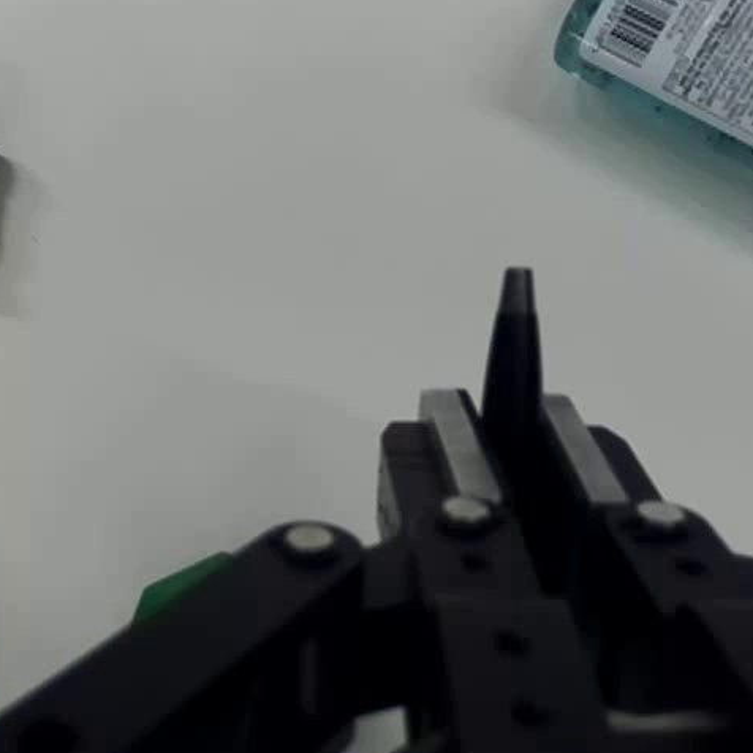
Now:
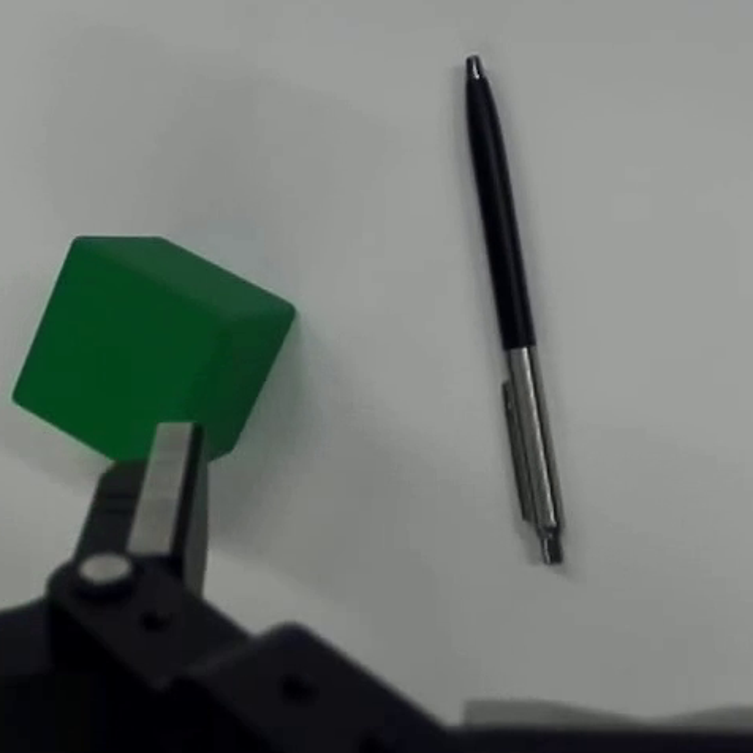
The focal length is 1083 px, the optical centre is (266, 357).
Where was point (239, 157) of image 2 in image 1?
[299, 475]
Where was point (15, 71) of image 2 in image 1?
[80, 389]
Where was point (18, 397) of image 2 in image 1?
hidden
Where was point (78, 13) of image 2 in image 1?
[138, 336]
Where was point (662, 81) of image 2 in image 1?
[710, 413]
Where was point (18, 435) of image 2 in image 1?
hidden
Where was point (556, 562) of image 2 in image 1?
out of view
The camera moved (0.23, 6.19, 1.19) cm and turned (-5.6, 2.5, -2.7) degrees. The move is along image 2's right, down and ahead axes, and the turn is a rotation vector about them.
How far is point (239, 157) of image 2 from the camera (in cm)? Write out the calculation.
In image 1: (299, 475)
Lens distortion: small
Corrected for the turn = (299, 475) rotated by (5.6, -2.5, 2.7) degrees = (249, 369)
Disparity in y = 369 − 157 = 212 px
Pixels from centre = 369 − 357 = 12 px
Depth = (focal length × move down − pixels from centre × move ahead) / disparity = (1083 × 6.19 − 12 × 1.19) / 212 = (6703.77 − 14.28) / 212 = 6689.49 / 212 = 31.6 cm
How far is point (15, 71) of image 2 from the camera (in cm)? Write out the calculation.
In image 1: (80, 389)
Lens distortion: small
Corrected for the turn = (80, 389) rotated by (5.6, -2.5, 2.7) degrees = (32, 273)
Disparity in y = 273 − 71 = 202 px
Pixels from centre = 273 − 357 = -84 px
Depth = (focal length × move down − pixels from centre × move ahead) / disparity = (1083 × 6.19 − (-84) × 1.19) / 202 = (6703.77 − (-99.96)) / 202 = 6803.73 / 202 = 33.7 cm
